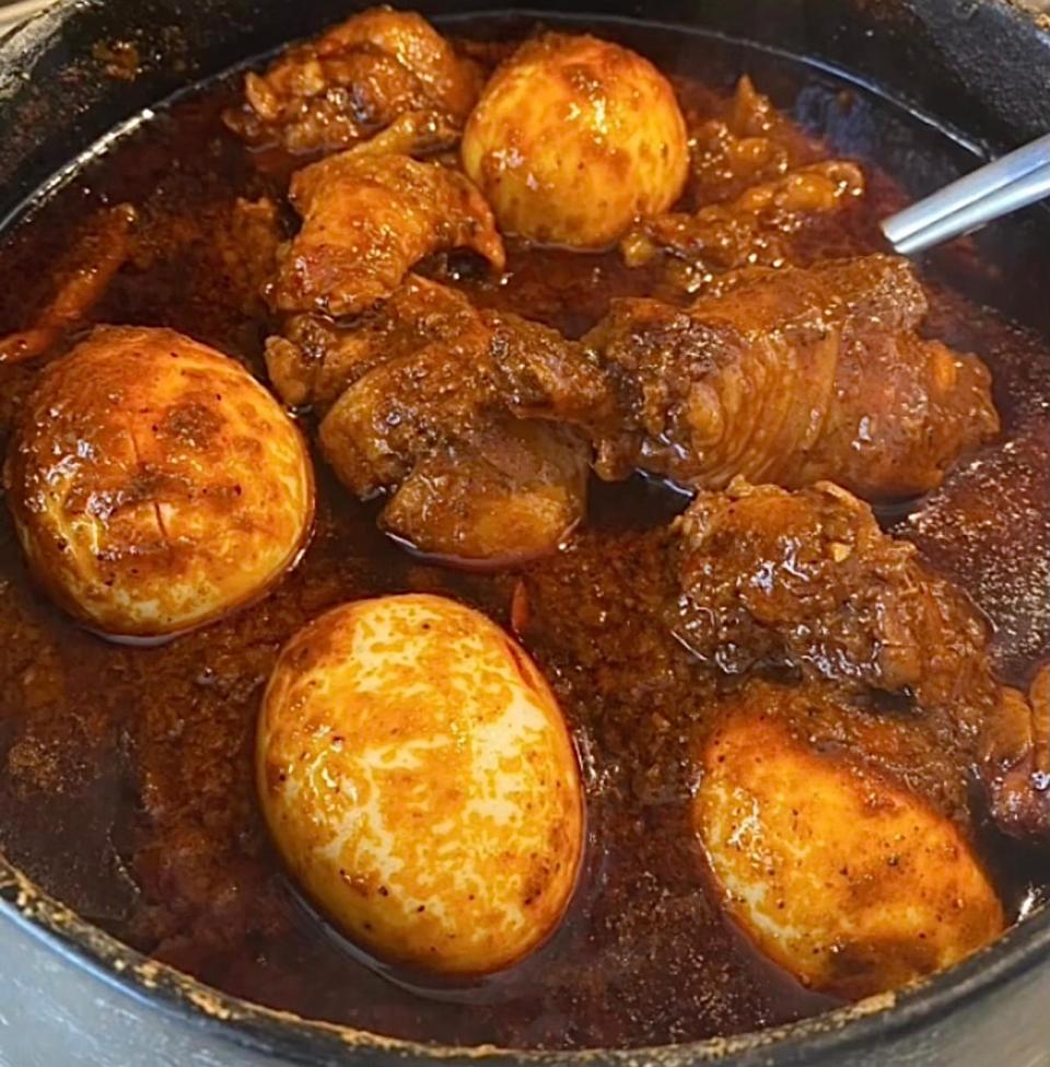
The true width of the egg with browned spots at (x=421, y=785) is 4.5 cm.
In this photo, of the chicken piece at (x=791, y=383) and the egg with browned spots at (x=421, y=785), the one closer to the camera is the egg with browned spots.
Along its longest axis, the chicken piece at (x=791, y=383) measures 6.3 cm.
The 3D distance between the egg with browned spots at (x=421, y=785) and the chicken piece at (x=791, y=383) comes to 10.2 cm.
